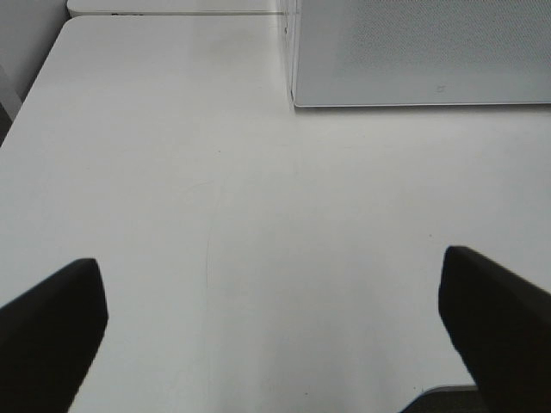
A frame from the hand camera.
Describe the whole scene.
A mostly bare, pale surface with a few faint marks fills most of the view. A grey object with a finely textured front is at the top right, and part of another white item or surface shows along the top left. Two dark gripper fingers reach in from the lower left and right, and a dark rounded shape shows at the bottom right.

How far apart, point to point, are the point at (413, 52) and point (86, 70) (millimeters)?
440 mm.

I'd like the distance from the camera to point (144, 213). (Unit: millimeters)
444 mm.

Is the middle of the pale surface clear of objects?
Yes, the middle of the surface is empty.

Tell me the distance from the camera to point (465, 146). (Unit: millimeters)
509 mm.

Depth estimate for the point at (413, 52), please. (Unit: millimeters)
486 mm.

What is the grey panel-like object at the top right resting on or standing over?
It is on or just over the pale, flat surface.

